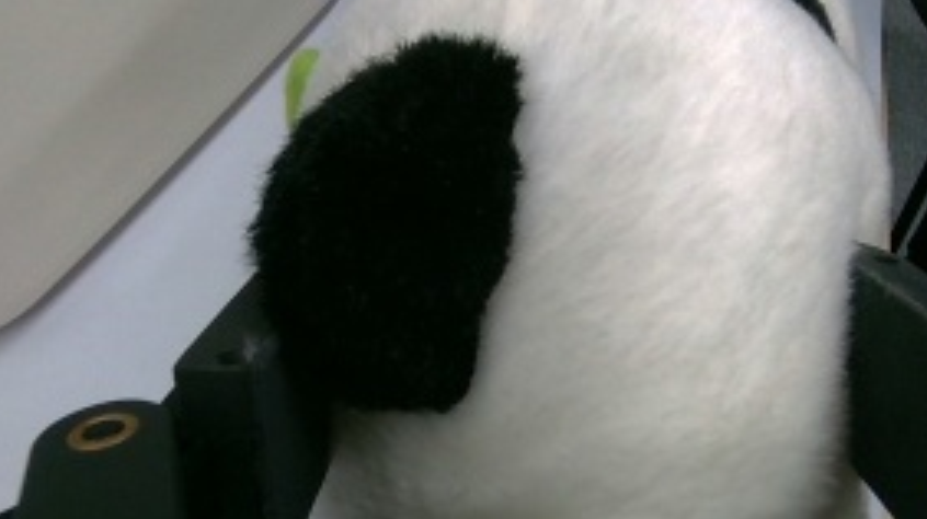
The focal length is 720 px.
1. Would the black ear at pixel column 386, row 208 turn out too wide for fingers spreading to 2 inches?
no
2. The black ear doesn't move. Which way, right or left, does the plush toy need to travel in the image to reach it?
left
